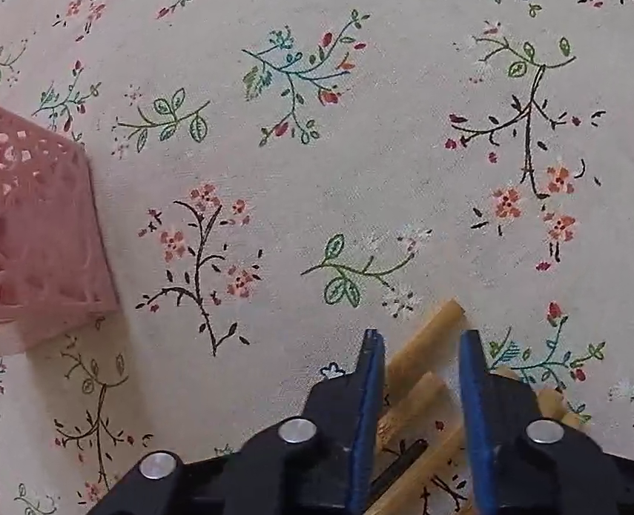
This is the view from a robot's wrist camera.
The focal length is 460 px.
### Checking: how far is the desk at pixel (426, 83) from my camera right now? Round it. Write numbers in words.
Fourteen centimetres.

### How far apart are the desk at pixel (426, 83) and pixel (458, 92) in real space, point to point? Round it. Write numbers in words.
One centimetre.

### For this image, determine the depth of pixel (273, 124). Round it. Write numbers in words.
Fifteen centimetres.

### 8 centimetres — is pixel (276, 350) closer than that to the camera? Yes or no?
No.

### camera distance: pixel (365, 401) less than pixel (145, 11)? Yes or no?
Yes.

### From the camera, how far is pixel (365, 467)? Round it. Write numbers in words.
Eight centimetres.

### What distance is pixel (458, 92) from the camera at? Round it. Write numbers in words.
Fourteen centimetres.

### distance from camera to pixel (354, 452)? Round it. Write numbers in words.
Eight centimetres.

